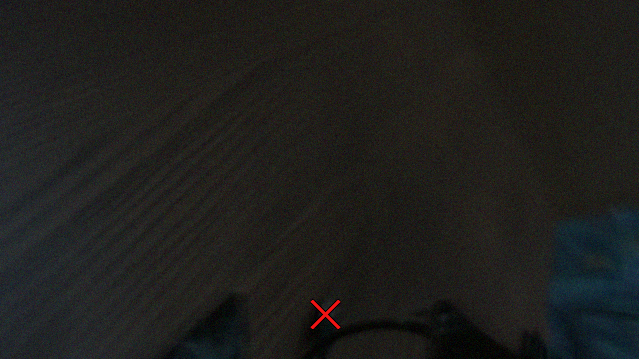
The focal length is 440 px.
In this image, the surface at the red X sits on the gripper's left.
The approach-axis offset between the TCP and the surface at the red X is eighteen centimetres.
